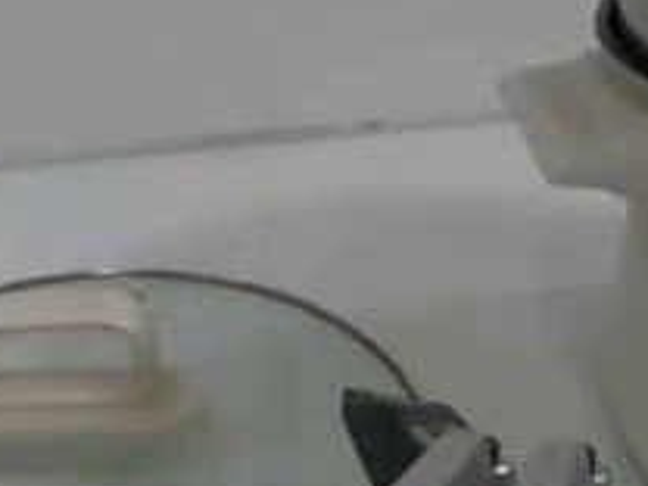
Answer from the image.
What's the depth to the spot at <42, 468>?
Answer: 385 millimetres, roughly.
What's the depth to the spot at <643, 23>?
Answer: 319 millimetres, roughly.
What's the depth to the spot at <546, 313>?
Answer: 484 millimetres, roughly.
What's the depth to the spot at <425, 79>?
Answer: 676 millimetres, roughly.
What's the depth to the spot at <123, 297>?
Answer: 365 millimetres, roughly.
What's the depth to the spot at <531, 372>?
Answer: 443 millimetres, roughly.
